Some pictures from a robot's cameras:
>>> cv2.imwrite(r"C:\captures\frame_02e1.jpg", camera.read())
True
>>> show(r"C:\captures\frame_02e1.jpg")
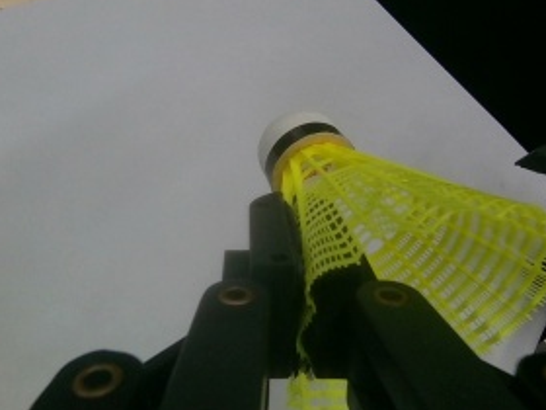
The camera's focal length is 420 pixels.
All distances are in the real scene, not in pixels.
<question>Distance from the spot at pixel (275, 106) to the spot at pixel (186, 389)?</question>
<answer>Close to 35.8 centimeters.</answer>
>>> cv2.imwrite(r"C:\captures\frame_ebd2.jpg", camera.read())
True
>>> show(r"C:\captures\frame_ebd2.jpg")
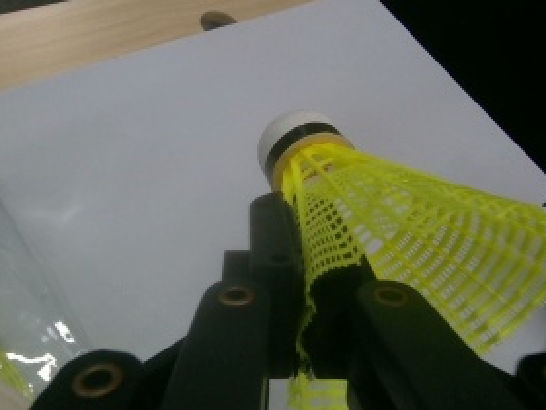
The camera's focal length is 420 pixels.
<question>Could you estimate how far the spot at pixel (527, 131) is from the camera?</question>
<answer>It's 87.1 centimeters away.</answer>
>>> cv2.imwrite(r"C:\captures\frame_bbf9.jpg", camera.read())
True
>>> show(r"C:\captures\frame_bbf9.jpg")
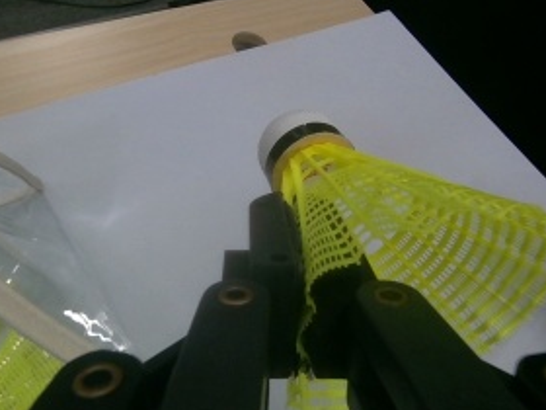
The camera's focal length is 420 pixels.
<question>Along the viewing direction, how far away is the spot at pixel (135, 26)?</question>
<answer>Approximately 47.9 centimeters.</answer>
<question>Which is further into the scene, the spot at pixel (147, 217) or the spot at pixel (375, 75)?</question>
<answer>It would be the spot at pixel (375, 75).</answer>
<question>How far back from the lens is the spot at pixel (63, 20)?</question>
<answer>128.4 centimeters from the camera.</answer>
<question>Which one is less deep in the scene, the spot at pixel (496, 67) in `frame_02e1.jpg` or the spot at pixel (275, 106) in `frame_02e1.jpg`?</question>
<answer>Should be the spot at pixel (275, 106) in `frame_02e1.jpg`.</answer>
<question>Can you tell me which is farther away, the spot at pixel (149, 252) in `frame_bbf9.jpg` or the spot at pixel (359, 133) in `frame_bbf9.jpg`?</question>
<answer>the spot at pixel (359, 133) in `frame_bbf9.jpg`</answer>
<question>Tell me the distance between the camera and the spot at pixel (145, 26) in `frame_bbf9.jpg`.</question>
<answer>That's 48.5 centimeters.</answer>
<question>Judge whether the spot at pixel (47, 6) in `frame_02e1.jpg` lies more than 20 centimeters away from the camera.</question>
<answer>yes</answer>
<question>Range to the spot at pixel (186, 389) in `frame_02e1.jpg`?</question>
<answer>That's 5.3 centimeters.</answer>
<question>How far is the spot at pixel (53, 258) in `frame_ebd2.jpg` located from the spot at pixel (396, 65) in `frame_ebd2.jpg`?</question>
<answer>I'd say 46.9 centimeters.</answer>
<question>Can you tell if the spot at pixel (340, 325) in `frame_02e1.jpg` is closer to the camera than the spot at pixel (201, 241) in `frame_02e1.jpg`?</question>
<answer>yes</answer>
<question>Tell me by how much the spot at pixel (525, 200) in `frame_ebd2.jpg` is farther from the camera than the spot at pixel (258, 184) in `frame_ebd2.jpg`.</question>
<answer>About 13.4 centimeters further away.</answer>
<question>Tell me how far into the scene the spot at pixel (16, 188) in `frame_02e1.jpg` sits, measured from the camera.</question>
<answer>Somewhere near 26.4 centimeters.</answer>
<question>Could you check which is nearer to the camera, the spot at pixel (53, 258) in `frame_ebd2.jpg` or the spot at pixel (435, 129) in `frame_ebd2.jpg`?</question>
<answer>The spot at pixel (53, 258) in `frame_ebd2.jpg`, I think.</answer>
